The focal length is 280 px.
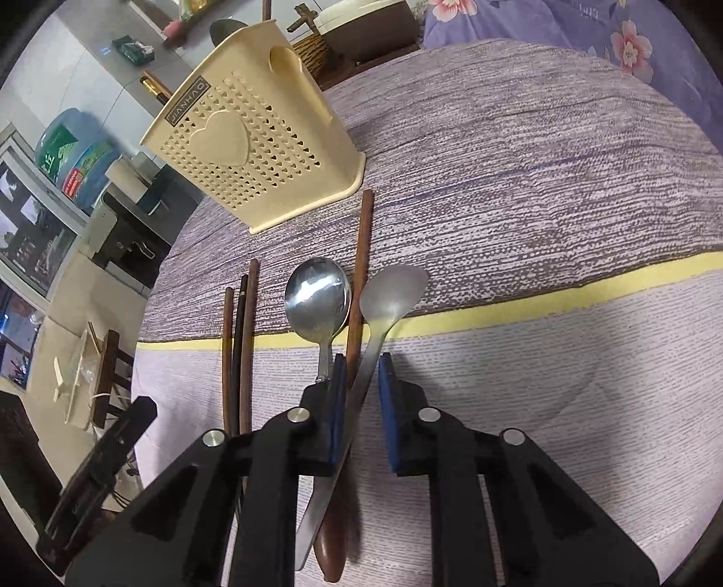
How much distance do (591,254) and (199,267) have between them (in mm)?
382

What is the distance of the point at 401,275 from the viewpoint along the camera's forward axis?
14.6cm

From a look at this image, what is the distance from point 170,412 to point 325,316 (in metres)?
0.207

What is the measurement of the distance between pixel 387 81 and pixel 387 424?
448 mm

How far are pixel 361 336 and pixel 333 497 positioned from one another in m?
0.086

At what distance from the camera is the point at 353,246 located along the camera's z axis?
183mm

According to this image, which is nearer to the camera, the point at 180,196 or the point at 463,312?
the point at 463,312

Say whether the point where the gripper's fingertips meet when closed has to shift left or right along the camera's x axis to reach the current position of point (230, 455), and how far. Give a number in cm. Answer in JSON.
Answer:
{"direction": "left", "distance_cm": 3.7}

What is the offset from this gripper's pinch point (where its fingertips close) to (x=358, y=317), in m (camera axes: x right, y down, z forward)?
(-0.003, -0.023, 0.020)

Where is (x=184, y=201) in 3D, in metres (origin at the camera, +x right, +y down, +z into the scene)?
(-0.691, -0.352, 0.877)

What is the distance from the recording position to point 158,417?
0.213 metres

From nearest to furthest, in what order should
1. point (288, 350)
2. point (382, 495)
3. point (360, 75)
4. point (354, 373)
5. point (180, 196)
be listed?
point (382, 495) < point (354, 373) < point (288, 350) < point (360, 75) < point (180, 196)

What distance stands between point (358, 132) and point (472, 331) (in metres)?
0.255

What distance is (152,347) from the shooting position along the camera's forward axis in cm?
29.3

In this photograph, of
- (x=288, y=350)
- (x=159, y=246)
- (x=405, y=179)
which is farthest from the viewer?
(x=159, y=246)

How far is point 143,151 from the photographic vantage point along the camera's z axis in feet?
2.298

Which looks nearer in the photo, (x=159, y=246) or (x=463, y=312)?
(x=463, y=312)

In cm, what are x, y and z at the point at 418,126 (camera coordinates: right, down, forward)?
(5.3, -15.5, 22.3)

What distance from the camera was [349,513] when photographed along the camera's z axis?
0.325ft

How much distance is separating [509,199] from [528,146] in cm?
5.8

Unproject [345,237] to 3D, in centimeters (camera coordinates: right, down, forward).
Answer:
(-1.2, -3.8, 19.2)

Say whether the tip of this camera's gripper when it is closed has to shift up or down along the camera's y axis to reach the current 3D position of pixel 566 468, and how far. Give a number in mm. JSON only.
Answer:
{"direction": "down", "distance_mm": 30}

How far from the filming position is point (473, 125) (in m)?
0.185

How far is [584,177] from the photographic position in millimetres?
115

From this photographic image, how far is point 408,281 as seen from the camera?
0.466 ft

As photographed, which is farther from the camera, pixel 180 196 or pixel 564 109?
pixel 180 196

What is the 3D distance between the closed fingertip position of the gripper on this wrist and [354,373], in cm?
0.8
